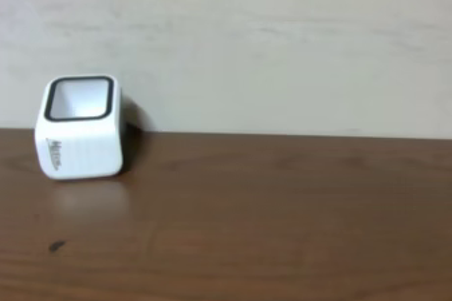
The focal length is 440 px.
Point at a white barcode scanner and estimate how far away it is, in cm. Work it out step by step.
Location: (79, 119)
Edges: (35, 127), (122, 127)
Size in pixels = 122 - 35 = 87 px
Physical size ≈ 9.0 cm
Distance from the camera = focal length · physical size / size in pixels = 440 · 9.0 / 87 = 45.5 cm
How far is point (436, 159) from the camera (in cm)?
55.2
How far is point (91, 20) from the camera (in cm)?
54.1
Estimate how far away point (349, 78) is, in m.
0.573
